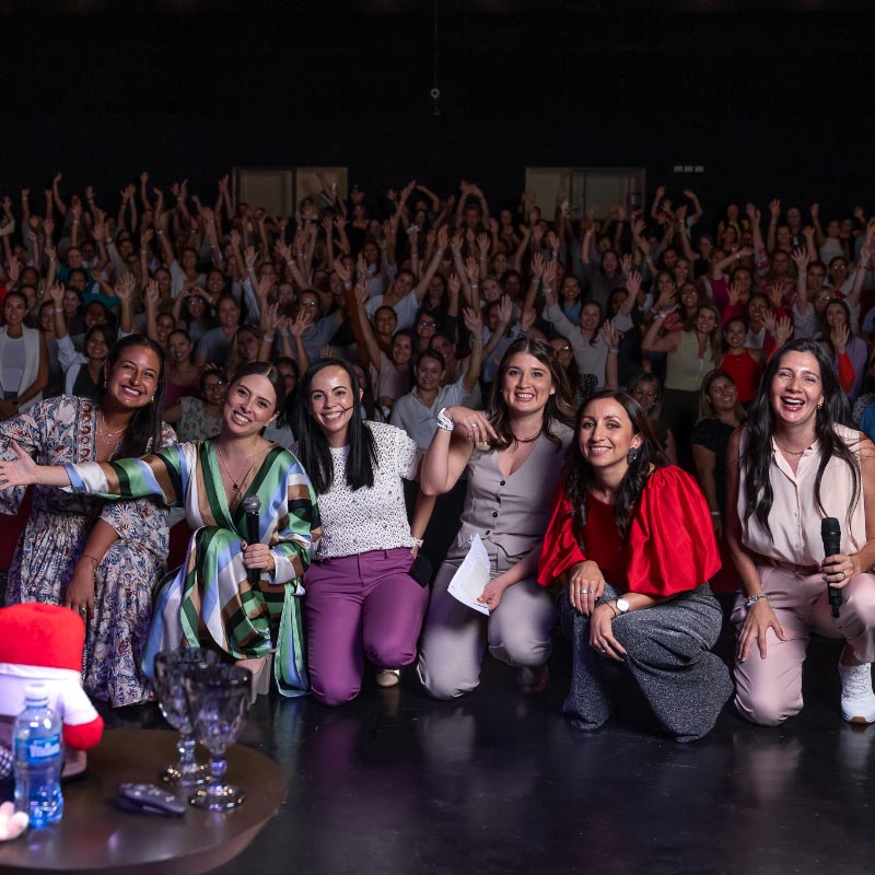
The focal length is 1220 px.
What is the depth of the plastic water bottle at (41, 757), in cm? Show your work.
Endpoints: (36, 685), (39, 829)
Real size ≈ 23.9 cm
Size in pixels = sqrt((39 - 36)^2 + (829 - 685)^2) = 144 px
Depth = focal length * real size / size in pixels = 1220 * 23.9 / 144 = 202.5 cm
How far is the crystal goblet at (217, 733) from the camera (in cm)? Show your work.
Endpoints: (219, 662), (219, 812)
Real size ≈ 26.7 cm
Size in pixels = 812 - 662 = 150 px
Depth = focal length * real size / size in pixels = 1220 * 26.7 / 150 = 217.2 cm
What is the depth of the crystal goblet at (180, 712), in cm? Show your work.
Endpoints: (187, 648), (175, 786)
Real size ≈ 25.3 cm
Size in pixels = sqrt((187 - 175)^2 + (786 - 648)^2) = 139 px
Depth = focal length * real size / size in pixels = 1220 * 25.3 / 139 = 222.1 cm
